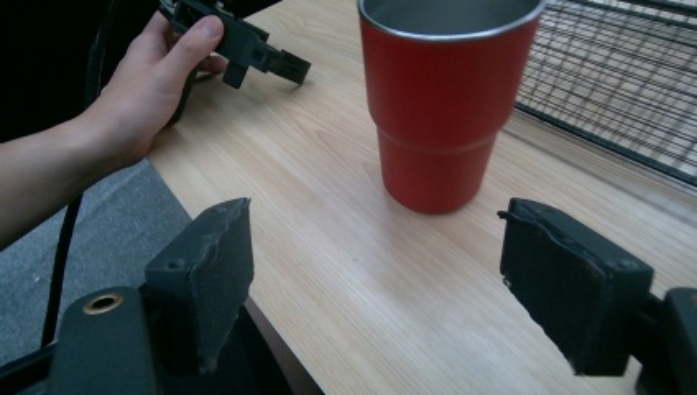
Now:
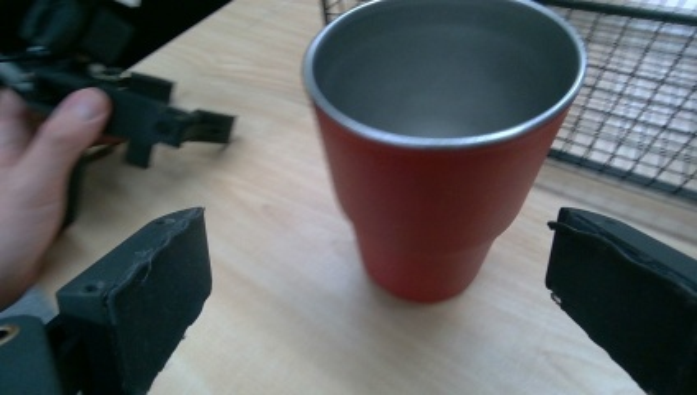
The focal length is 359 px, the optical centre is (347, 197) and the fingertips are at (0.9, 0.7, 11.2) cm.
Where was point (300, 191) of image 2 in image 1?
[348, 125]
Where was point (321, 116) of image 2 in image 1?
[363, 22]
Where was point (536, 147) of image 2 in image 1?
[516, 49]
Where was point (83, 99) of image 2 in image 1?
[208, 22]
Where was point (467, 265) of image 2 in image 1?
[471, 170]
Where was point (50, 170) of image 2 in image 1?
[179, 69]
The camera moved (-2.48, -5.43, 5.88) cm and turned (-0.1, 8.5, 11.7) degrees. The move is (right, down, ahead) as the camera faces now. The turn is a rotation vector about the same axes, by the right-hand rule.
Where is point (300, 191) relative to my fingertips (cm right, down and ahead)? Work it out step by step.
Match in image 1: (348, 125)
Lens distortion: small
Without the rotation = (348, 125) rotated by (0.1, -8.5, -11.7) degrees = (280, 130)
Shift in y = 130 - 191 = -61 px
Pixels from centre = 130 - 197 = -67 px
Depth = (focal length · move down - pixels from centre · move ahead) / shift = (359 · (-5.43) - (-67) · 5.88) / (-61) = (-1949.37 - (-393.96)) / (-61) = -1555.41 / (-61) = 25.5 cm
Right of the camera = (x - centre x) · depth / focal length = (300 - 347) · 25.5 / 359 = -3.3 cm
Down from the camera = (y - centre y) · depth / focal length = (191 - 197) · 25.5 / 359 = -0.4 cm
Offset = (right, down, depth) - fingertips = (-3.3, -0.4, 25.5) - (0.9, 0.7, 11.2) = (-4.2, -1.1, 14.3) cm
Would closing now pinch that exact spot? no
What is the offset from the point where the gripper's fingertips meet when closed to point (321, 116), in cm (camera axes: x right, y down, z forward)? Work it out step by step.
Match in image 1: (363, 22)
Lens distortion: small
Without the rotation = (363, 22) rotated by (0.1, -8.5, -11.7) degrees = (273, 25)
Shift in y = 25 - 116 = -91 px
Pixels from centre = 25 - 197 = -172 px
Depth = (focal length · move down - pixels from centre · move ahead) / shift = (359 · (-5.43) - (-172) · 5.88) / (-91) = (-1949.37 - (-1011.36)) / (-91) = -938.01 / (-91) = 10.3 cm
Right of the camera = (x - centre x) · depth / focal length = (321 - 347) · 10.3 / 359 = -0.7 cm
Down from the camera = (y - centre y) · depth / focal length = (116 - 197) · 10.3 / 359 = -2.3 cm
Offset = (right, down, depth) - fingertips = (-0.7, -2.3, 10.3) - (0.9, 0.7, 11.2) = (-1.6, -3.0, -0.9) cm
Would closing now pinch that exact spot? no
